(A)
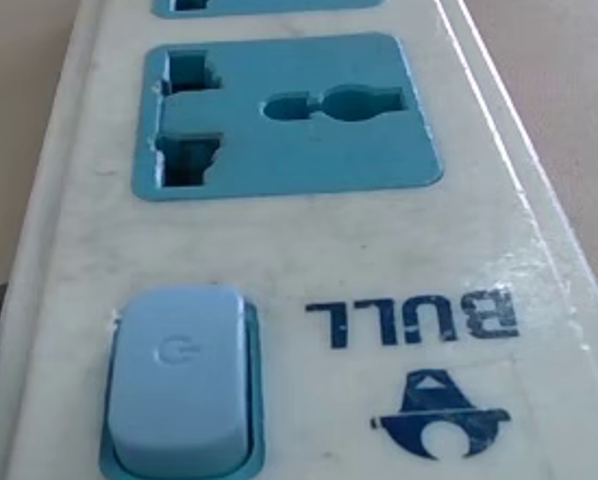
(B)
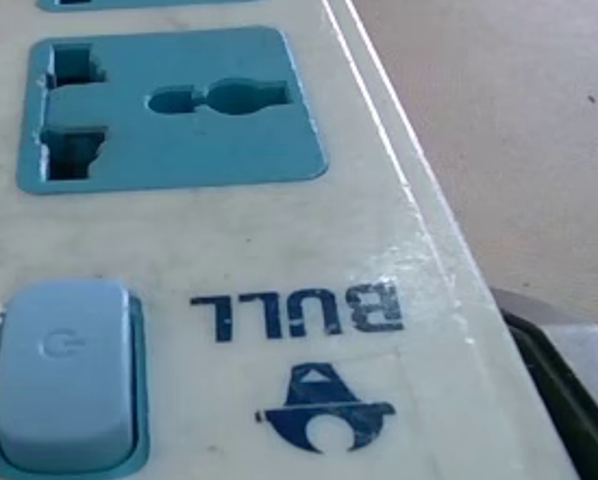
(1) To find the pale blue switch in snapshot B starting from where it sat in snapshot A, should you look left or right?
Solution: Left.
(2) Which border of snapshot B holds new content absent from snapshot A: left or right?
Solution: Right.
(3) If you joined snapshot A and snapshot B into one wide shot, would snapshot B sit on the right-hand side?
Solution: Yes.
